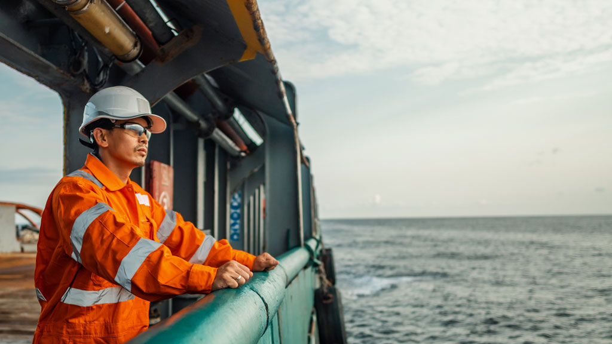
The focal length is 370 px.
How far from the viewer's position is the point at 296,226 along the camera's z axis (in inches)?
163

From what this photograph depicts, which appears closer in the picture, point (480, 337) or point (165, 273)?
point (165, 273)

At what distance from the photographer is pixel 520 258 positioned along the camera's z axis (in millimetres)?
30078

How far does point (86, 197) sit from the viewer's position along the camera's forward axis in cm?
136

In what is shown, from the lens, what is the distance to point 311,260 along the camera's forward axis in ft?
14.8

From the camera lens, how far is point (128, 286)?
1247 mm

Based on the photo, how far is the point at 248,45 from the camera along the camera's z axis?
7.33 feet

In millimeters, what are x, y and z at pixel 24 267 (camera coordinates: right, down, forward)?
(-7928, 2699, 10523)

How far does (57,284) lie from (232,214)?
6383 mm

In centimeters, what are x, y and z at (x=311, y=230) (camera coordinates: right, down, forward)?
(10, 115, 730)

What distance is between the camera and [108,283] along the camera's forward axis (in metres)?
1.47

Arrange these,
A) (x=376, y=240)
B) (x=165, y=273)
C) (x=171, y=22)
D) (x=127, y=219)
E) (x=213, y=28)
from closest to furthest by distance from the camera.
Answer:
(x=165, y=273), (x=127, y=219), (x=213, y=28), (x=171, y=22), (x=376, y=240)

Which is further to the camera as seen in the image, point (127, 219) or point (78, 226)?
point (127, 219)

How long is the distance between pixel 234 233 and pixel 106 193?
6210 mm

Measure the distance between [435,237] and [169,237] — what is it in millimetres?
63527

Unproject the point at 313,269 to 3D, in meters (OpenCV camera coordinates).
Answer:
(0.11, 1.48, 5.70)

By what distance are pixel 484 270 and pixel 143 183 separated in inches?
969

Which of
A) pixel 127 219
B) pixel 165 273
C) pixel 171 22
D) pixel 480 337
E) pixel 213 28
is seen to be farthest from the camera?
pixel 480 337

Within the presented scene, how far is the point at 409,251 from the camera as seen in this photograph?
36.8m

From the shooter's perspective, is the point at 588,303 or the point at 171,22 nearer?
the point at 171,22

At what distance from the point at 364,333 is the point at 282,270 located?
9622 millimetres

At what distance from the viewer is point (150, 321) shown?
3592 millimetres

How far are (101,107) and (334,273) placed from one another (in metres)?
12.2
